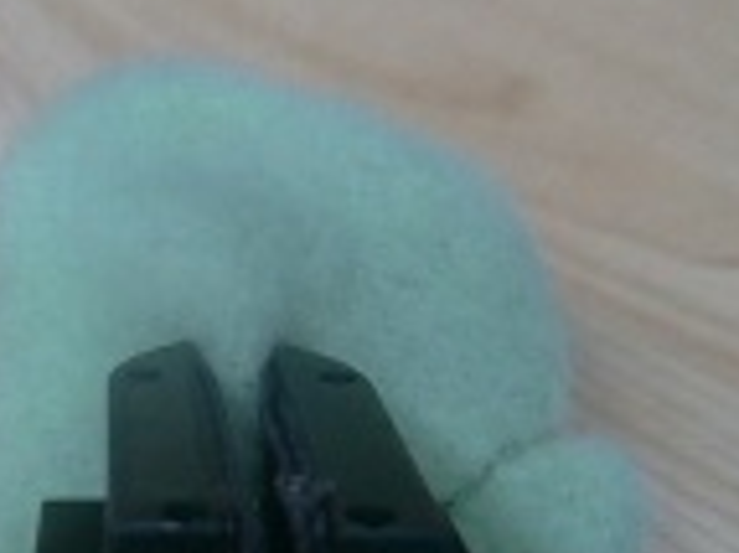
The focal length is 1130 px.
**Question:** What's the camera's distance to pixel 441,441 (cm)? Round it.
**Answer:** The depth is 12cm.

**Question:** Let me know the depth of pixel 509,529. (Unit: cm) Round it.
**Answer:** Pixel 509,529 sits about 12cm away.

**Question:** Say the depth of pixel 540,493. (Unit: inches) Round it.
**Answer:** About 5in from the camera.

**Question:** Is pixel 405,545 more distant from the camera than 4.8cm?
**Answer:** Yes

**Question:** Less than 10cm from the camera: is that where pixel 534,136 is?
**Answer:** No

